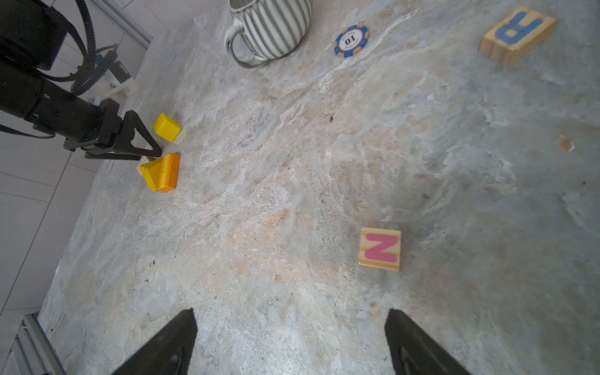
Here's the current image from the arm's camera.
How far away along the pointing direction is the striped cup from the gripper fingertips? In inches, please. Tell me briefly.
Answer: 9.9in along the approach axis.
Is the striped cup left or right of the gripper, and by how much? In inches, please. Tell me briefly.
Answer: 0.8in left.
